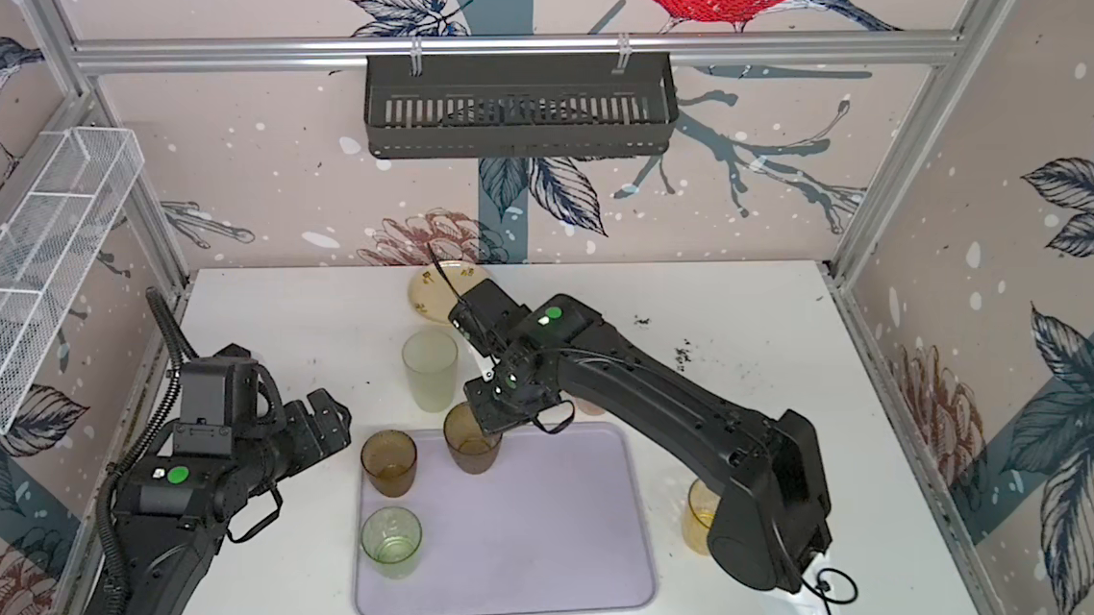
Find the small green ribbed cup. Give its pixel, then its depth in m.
(390, 534), 0.907 m
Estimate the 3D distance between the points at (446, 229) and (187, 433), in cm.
71.1
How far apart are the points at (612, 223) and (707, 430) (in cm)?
70.5
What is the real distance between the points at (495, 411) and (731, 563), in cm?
31.1
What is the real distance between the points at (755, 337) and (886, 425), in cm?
22.5
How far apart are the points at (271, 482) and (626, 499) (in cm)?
50.2
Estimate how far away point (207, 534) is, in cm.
52.0
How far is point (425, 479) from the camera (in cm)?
96.6
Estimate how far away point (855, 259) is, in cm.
121.7
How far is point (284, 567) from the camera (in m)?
0.875
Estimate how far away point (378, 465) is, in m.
0.962
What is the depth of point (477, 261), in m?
1.255
